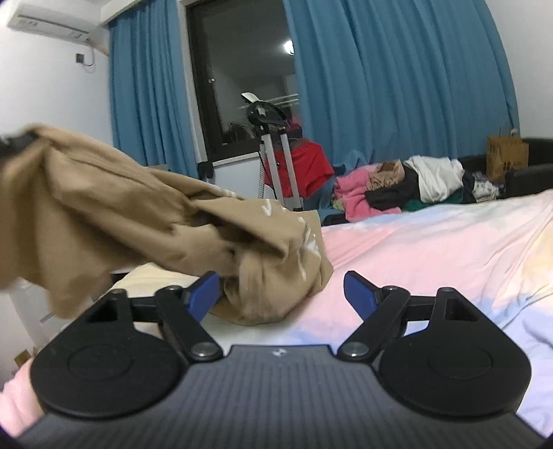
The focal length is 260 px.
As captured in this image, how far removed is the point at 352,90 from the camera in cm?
141.2

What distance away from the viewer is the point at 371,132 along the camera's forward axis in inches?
57.39

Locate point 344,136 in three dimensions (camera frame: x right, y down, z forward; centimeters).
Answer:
(38.1, -48.2, 148.4)

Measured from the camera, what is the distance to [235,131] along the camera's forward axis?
187.7 centimetres

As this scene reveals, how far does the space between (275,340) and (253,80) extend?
190.6cm

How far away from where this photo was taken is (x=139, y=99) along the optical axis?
1641 millimetres

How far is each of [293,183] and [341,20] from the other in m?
1.143

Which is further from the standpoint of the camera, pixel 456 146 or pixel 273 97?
pixel 273 97

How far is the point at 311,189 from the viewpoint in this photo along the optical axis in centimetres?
125.8

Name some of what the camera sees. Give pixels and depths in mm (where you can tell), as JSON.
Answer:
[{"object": "red garment", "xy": [308, 166], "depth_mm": 1239}, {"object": "paper bag", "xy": [506, 157]}, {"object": "tan garment", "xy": [104, 207]}]

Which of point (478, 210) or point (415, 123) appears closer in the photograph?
point (478, 210)

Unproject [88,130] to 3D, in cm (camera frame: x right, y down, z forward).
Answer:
(-145.8, -64.6, 146.2)

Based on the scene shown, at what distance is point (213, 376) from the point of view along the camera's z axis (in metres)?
0.049

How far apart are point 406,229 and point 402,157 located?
3.996ft

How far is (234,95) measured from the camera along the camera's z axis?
181.0 cm

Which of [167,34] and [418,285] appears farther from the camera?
[167,34]

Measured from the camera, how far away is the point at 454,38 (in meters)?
1.151

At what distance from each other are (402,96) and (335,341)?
1.604 metres
